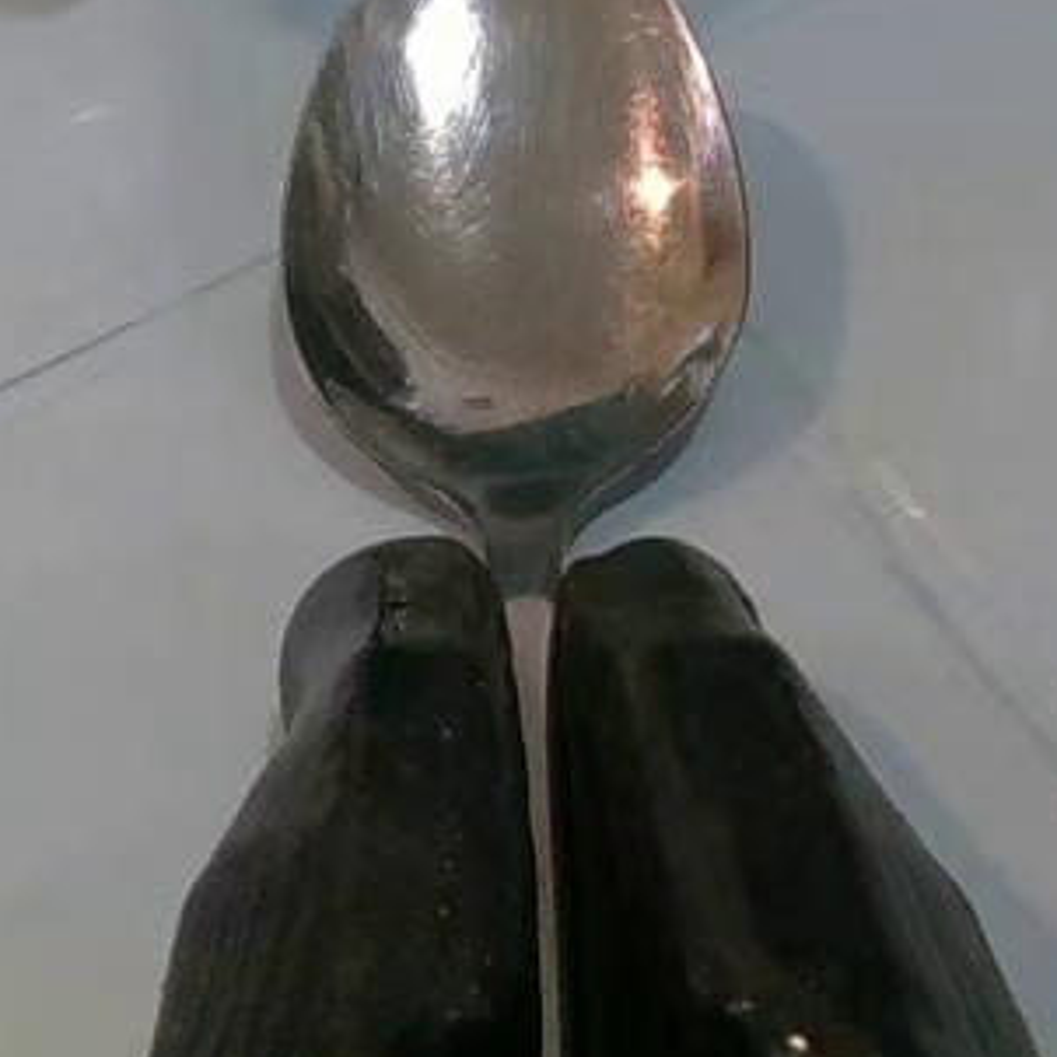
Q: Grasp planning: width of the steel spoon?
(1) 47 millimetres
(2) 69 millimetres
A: (1) 47 millimetres
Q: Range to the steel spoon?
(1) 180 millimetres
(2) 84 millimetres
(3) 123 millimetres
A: (3) 123 millimetres
